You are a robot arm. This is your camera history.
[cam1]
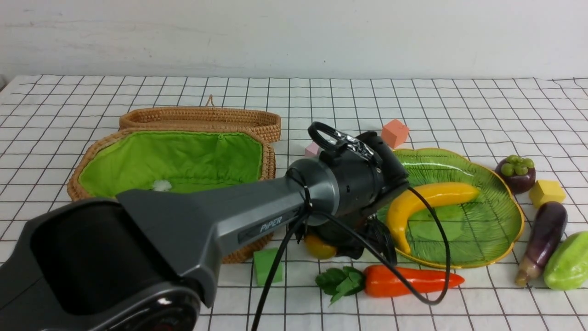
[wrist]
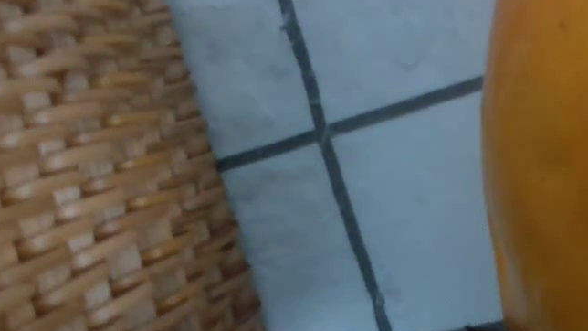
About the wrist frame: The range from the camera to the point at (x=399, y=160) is 15 cm.
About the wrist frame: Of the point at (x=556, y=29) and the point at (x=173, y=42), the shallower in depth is the point at (x=556, y=29).
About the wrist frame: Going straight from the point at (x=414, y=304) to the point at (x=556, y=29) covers 8 cm.
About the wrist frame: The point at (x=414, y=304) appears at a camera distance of 15 cm.
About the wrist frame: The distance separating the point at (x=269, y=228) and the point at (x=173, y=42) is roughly 4 cm.
